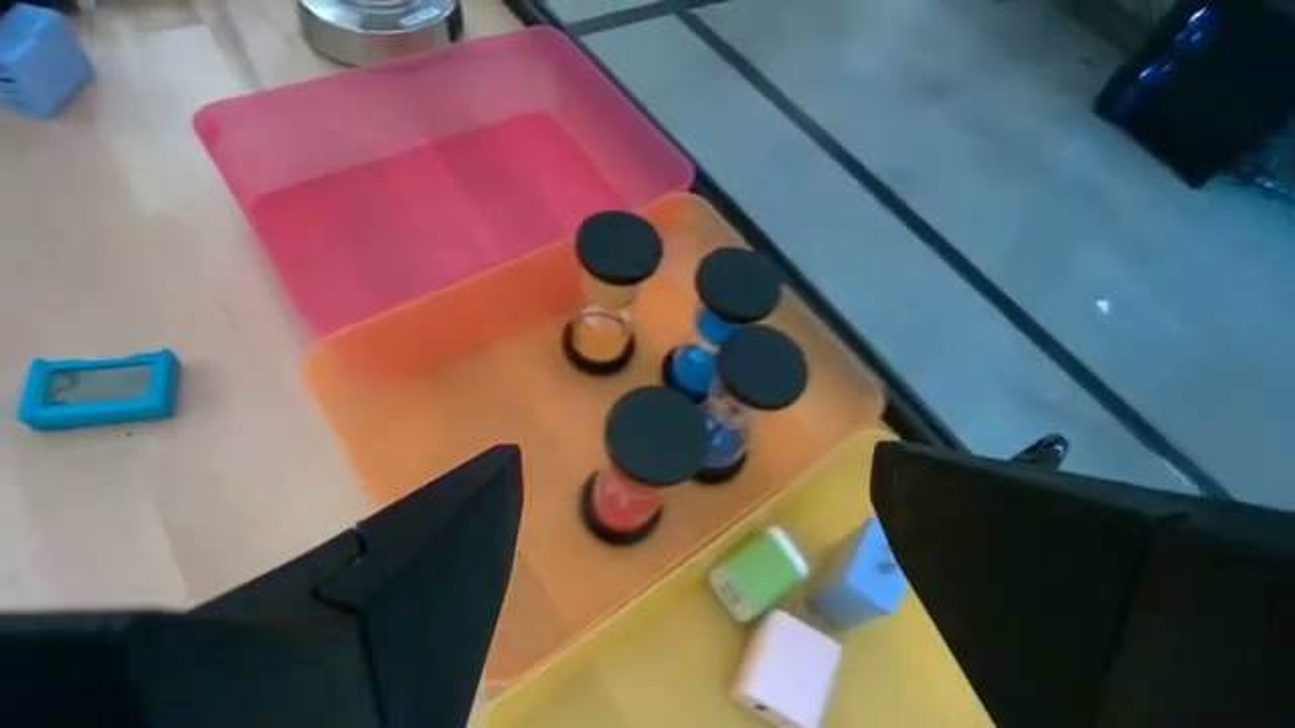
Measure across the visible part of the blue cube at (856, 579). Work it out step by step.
Physical size ≈ 3.7 cm
Opposite edges: (836, 555), (886, 613)
Size in pixels = √((886 − 836)² + (613 − 555)²) = 77 px
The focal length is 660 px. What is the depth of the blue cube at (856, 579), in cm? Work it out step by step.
Depth = focal length × physical size / size in pixels = 660 × 3.7 / 77 = 31.7 cm
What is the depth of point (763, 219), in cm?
174.3
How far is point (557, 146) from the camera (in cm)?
51.5
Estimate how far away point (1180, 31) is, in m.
2.02
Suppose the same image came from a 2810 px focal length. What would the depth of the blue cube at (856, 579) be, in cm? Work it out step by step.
Depth = focal length × physical size / size in pixels = 2810 × 3.7 / 77 = 135.0 cm
